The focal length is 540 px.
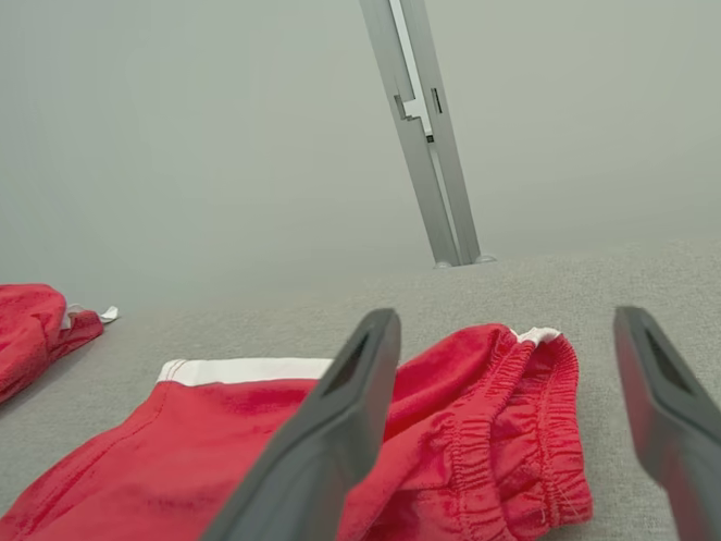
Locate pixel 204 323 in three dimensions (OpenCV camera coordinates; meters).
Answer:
(-0.145, 0.052, 0.560)

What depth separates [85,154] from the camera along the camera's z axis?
0.970m

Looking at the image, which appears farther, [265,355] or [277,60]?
[277,60]

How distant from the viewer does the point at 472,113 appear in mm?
739

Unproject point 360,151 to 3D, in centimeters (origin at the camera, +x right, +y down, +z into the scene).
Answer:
(0.3, -17.6, 82.1)

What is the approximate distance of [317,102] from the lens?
808 mm

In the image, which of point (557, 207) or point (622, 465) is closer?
point (622, 465)

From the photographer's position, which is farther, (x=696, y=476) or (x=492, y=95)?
(x=492, y=95)

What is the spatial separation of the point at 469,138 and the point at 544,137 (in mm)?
107

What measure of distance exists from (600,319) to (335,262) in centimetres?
61.2

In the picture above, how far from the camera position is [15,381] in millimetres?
531

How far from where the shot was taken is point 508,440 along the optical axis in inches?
9.03

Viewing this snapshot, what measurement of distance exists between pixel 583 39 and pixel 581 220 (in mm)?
251

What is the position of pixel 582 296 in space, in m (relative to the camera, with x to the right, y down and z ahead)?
(0.166, 0.020, 0.381)

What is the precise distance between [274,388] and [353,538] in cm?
12.7

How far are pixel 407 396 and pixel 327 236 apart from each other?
2.101ft

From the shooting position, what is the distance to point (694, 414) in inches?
2.80

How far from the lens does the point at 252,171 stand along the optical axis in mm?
890

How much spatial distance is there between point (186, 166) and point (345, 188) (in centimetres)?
25.7

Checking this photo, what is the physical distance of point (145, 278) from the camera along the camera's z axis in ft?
3.447

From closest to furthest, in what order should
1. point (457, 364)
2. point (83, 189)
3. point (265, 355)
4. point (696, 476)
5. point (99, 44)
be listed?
point (696, 476) → point (457, 364) → point (265, 355) → point (99, 44) → point (83, 189)

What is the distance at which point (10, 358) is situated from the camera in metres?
0.525

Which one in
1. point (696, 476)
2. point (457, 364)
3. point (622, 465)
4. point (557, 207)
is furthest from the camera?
point (557, 207)
